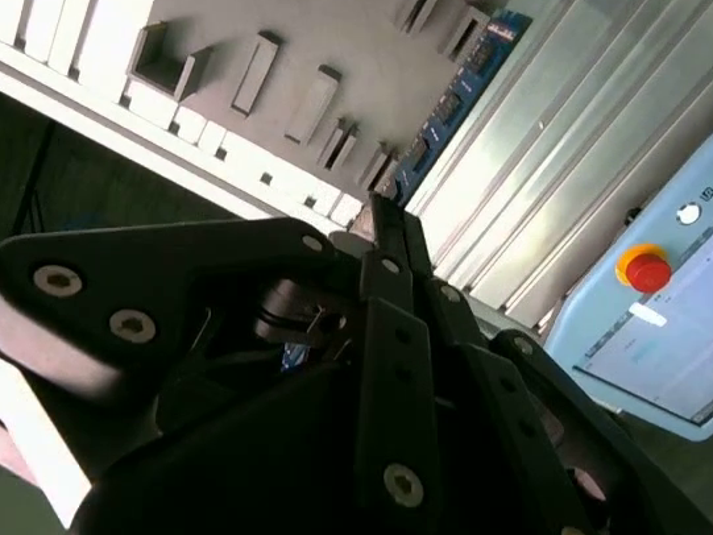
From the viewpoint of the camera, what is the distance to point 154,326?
7.4 cm

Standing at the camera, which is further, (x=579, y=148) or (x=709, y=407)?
(x=709, y=407)

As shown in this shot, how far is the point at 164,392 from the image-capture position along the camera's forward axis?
0.252ft

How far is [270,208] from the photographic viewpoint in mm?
433

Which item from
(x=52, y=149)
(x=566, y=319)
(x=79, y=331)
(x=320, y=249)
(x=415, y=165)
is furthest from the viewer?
(x=52, y=149)

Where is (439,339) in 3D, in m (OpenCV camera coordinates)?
(0.018, 0.015, 0.112)

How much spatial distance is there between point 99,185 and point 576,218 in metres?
1.208

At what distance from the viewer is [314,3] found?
34.9cm

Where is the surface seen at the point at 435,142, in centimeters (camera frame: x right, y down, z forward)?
(2.4, -3.8, 16.1)

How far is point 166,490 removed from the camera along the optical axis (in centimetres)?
5.7

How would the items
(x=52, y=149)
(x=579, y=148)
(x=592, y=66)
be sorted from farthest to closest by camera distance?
1. (x=52, y=149)
2. (x=579, y=148)
3. (x=592, y=66)

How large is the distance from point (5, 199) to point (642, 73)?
1.451 metres

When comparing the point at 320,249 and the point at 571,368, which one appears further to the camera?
the point at 571,368

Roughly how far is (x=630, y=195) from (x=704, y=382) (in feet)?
0.643

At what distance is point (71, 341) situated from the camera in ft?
0.215

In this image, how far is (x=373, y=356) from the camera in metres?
0.086

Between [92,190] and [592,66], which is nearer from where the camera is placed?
[592,66]

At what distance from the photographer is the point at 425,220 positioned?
0.432 m

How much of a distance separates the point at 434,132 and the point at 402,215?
0.028 m

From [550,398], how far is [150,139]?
37.9cm

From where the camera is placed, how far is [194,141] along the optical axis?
405mm

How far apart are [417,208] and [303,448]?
1.210ft

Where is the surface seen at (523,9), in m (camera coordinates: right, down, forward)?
(0.114, -0.175, 0.354)
